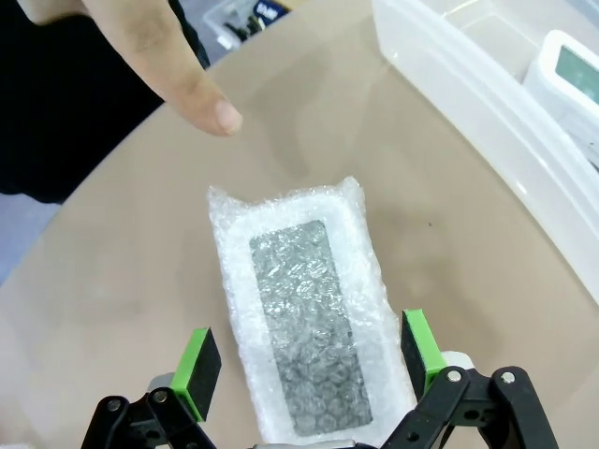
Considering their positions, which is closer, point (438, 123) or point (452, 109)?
point (452, 109)

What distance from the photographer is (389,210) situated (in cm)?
22.3

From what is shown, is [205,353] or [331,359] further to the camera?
[331,359]

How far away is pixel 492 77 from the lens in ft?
0.439

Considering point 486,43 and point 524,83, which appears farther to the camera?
point 486,43

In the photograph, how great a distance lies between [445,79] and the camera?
0.604ft

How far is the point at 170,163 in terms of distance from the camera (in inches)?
10.12

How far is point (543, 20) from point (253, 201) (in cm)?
31.4

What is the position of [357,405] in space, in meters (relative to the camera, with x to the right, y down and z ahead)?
(0.028, 0.086, 0.151)

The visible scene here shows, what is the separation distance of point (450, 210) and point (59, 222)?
33.6 centimetres

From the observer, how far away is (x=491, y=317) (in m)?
0.198

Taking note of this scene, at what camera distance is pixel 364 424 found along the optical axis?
0.488 ft

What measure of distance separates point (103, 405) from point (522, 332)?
0.786 ft

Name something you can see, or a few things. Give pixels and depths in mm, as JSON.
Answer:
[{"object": "wrapped clock", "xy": [295, 282], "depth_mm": 167}]

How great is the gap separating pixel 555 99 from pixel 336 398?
0.787 ft

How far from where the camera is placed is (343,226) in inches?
6.61

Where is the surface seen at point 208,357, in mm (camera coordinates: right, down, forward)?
(-38, 51, 127)

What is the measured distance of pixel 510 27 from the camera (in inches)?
9.26
